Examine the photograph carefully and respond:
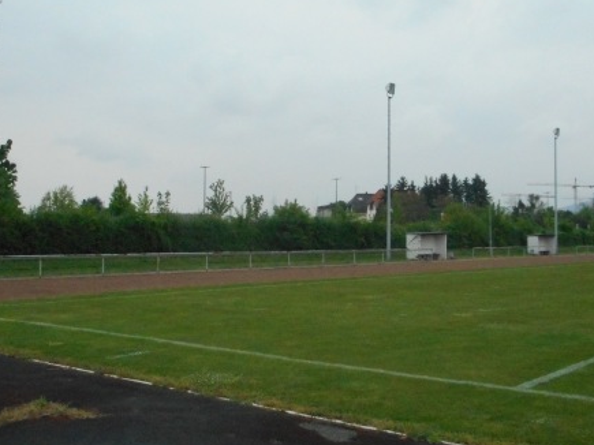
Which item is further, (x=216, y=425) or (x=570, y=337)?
(x=570, y=337)

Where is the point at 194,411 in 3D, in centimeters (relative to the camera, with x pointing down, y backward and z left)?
(184, -757, 100)

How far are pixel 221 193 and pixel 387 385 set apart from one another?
62.9 metres

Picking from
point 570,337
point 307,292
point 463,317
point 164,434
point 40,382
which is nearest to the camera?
point 164,434

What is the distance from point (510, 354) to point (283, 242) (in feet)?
124

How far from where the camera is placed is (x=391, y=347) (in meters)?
11.6

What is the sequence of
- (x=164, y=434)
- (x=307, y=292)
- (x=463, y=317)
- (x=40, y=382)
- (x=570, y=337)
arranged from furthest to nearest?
(x=307, y=292), (x=463, y=317), (x=570, y=337), (x=40, y=382), (x=164, y=434)

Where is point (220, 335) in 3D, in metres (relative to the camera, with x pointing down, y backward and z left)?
(1.91, -13.13, 1.29)

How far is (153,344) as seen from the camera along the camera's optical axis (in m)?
11.9

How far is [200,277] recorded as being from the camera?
30.2 meters

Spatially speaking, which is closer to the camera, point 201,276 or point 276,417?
point 276,417

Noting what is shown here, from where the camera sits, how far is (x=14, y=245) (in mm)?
34116

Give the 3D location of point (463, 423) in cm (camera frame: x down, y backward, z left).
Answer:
(180, -698, -149)

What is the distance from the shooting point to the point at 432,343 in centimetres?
1203

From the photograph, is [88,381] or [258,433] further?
[88,381]

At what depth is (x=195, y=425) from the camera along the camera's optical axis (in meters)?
7.03

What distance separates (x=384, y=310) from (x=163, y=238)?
25.5 meters

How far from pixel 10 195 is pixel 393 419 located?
55.4 metres

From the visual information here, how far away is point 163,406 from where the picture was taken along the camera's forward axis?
7799 mm

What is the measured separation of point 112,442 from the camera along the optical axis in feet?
21.0

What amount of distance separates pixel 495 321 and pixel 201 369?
727 cm

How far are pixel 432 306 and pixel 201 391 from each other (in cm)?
1061

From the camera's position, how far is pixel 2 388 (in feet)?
28.3
